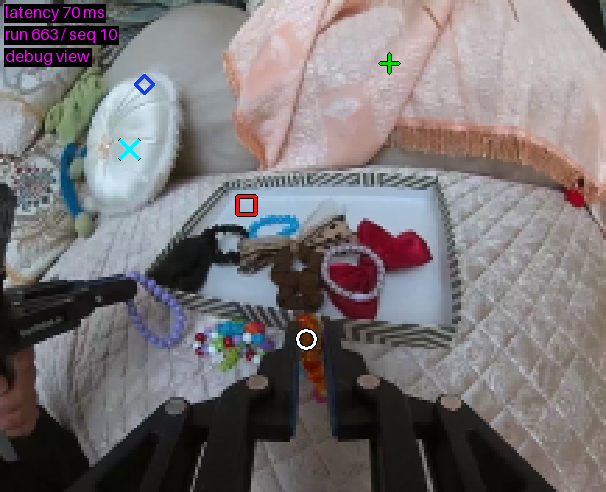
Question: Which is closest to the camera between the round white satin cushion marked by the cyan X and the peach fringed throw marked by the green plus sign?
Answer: The peach fringed throw.

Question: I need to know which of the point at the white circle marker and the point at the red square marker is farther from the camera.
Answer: The point at the red square marker.

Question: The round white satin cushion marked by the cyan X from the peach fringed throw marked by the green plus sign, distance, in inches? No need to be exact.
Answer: About 22 inches.

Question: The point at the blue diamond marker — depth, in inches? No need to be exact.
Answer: About 18 inches.

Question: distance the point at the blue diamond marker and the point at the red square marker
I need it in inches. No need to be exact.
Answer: About 17 inches.

